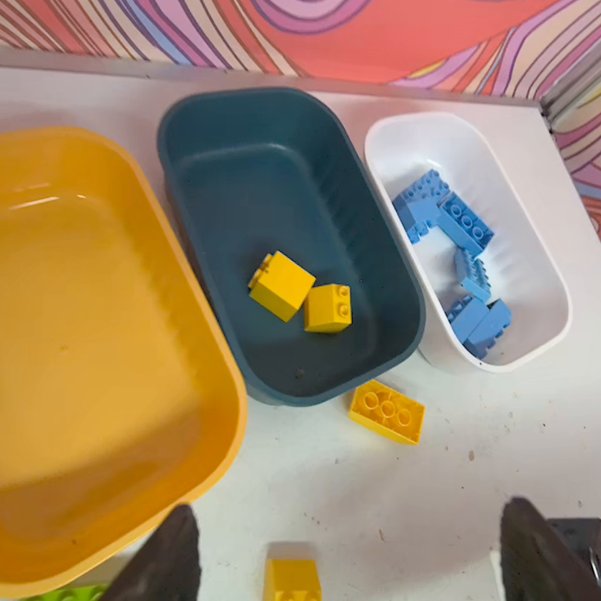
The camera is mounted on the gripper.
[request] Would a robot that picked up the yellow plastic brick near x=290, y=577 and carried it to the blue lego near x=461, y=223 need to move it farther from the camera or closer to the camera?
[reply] farther
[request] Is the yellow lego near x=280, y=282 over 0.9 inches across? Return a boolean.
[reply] true
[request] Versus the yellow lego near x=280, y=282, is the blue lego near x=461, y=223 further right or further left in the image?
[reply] right
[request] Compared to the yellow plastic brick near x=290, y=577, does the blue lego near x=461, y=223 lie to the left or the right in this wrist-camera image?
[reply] right
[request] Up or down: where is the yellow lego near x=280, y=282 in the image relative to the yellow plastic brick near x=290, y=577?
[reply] up
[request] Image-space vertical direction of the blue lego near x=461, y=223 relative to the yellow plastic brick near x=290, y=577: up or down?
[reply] up
